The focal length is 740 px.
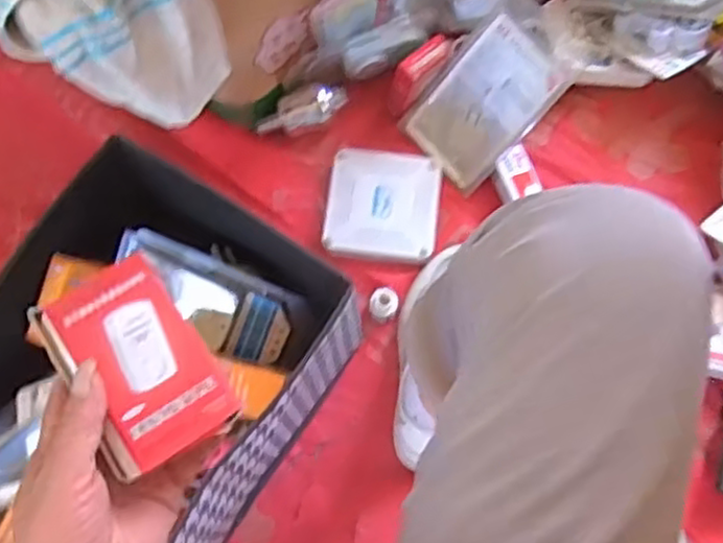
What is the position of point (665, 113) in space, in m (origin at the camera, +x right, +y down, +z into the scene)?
(0.382, -0.199, 0.937)

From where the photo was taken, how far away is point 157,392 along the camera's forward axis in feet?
1.243

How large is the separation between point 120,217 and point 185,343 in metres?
0.391

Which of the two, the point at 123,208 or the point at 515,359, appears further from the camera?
the point at 123,208

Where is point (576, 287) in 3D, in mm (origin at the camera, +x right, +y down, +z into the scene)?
(102, 8, 353)

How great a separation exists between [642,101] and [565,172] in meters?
0.141

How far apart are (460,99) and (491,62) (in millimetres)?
55

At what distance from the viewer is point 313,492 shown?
2.533 ft

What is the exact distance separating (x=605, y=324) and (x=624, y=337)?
0.010m

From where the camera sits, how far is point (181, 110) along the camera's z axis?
2.258 feet

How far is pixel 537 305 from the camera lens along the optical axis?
1.170 feet

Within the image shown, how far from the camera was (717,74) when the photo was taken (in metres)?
0.918

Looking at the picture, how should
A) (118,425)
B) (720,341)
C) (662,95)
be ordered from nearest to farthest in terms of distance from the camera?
(118,425)
(720,341)
(662,95)

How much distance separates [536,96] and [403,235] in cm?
21.4

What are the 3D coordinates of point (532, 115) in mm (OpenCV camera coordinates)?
(191, -175, 832)

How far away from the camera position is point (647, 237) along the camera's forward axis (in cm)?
36.2

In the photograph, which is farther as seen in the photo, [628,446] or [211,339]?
[211,339]

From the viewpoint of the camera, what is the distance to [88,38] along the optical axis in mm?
596

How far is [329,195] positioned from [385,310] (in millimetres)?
154

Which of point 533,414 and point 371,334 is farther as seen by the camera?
point 371,334

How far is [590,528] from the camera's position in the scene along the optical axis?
0.325 m

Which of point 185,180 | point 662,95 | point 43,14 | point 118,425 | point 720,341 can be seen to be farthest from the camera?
point 662,95

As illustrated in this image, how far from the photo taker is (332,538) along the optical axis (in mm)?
742
